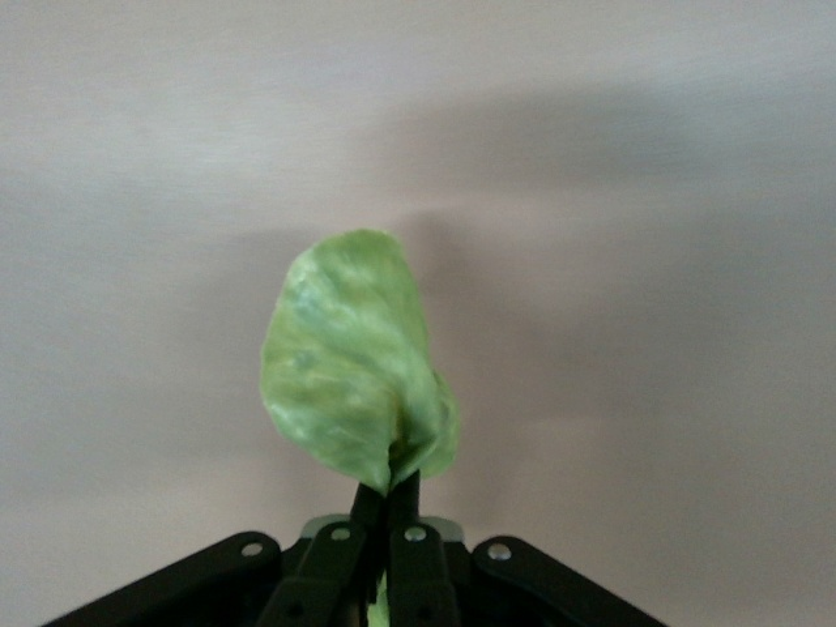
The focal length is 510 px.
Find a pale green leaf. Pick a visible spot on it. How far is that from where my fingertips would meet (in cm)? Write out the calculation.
Where the fingertips would meet: pixel (390, 510), depth: about 16.4 cm
Pale green leaf: pixel (348, 358), depth: about 14.5 cm
Forward = object depth - fingertip depth = 14.5 - 16.4 = -1.9 cm
Right of the fingertips: about -1.1 cm
Down from the fingertips: about -5.1 cm
Distance = sqrt(forward^2 + right^2 + down^2) = sqrt((-1.9)^2 + (-1.1)^2 + (-5.1)^2) = 5.6 cm
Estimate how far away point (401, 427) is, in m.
0.149
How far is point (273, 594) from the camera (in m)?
0.089
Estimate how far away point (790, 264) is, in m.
0.204
